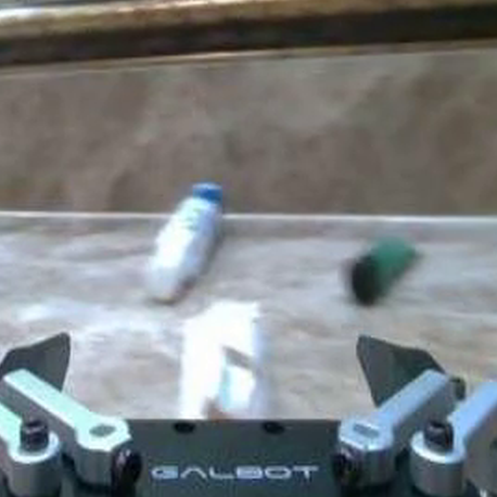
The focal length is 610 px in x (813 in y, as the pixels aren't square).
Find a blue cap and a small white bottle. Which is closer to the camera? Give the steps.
Blue cap: at (208, 191), depth ~ 59.4 cm
Small white bottle: at (188, 238), depth ~ 52.0 cm
Comparison: 52.0 < 59.4
Answer: small white bottle
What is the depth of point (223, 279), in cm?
53.0
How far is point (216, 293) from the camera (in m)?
0.509
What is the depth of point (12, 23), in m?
0.664
